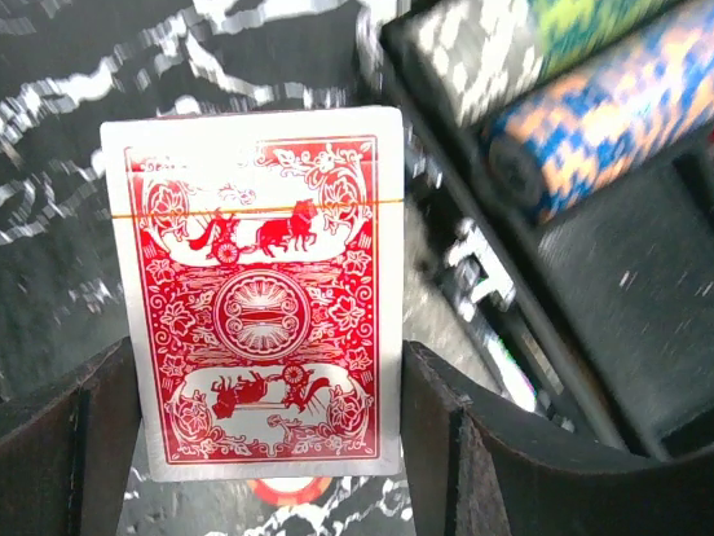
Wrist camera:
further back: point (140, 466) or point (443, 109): Point (140, 466)
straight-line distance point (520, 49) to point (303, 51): 4 inches
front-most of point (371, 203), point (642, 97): Point (371, 203)
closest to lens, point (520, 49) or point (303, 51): Point (520, 49)
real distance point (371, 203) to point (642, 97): 5 inches
